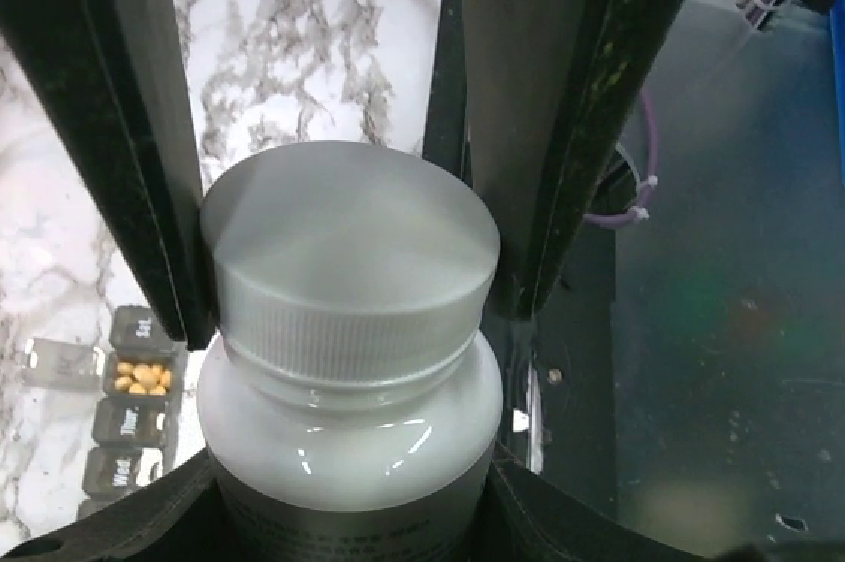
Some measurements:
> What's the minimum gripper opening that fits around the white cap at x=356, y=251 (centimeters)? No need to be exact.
4 cm
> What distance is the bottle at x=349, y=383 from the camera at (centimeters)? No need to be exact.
7 cm
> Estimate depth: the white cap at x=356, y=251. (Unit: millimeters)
72 mm
